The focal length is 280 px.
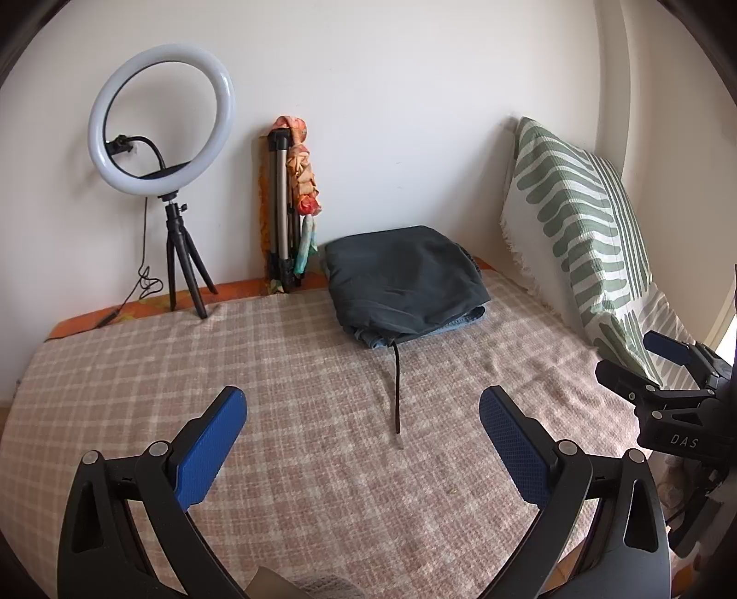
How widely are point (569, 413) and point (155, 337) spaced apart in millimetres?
666

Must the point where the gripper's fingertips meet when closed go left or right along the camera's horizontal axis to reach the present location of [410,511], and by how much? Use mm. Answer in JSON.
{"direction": "right", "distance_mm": 46}

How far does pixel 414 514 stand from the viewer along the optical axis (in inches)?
8.43

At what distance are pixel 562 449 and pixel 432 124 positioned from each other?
0.62 m

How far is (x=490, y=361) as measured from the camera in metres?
0.39

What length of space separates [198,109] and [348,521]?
2.023ft

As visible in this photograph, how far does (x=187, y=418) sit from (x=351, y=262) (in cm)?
36.9

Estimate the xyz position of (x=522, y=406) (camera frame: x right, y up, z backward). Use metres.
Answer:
(0.217, -0.138, -0.325)

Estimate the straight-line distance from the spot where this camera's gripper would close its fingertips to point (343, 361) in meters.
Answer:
0.26

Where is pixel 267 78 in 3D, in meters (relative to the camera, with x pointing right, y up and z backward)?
(-0.168, 0.397, -0.356)

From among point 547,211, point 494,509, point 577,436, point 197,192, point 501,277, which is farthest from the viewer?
point 501,277

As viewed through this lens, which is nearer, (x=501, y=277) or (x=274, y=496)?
(x=274, y=496)

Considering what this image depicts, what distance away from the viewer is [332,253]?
0.53 m

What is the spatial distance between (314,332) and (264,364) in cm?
9.7

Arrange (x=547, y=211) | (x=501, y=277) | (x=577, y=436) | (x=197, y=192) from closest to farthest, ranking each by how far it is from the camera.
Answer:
(x=577, y=436)
(x=197, y=192)
(x=547, y=211)
(x=501, y=277)

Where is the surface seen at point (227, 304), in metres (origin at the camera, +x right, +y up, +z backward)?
(-0.248, 0.001, -0.476)

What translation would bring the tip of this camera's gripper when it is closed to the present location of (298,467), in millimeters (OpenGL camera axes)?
(-66, -132, -121)

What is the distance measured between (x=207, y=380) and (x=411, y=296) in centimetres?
32.1

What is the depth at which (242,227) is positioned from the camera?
504 mm

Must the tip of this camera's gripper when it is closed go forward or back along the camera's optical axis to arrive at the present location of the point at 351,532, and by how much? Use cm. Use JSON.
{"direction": "forward", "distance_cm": 6.7}

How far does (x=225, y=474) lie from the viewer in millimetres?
231

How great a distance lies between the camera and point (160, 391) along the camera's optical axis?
303 mm

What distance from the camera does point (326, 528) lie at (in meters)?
0.20

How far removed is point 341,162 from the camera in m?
0.50

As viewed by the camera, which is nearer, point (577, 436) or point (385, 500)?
point (385, 500)

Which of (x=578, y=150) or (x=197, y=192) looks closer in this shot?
(x=197, y=192)

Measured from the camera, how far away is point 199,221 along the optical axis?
0.46 metres
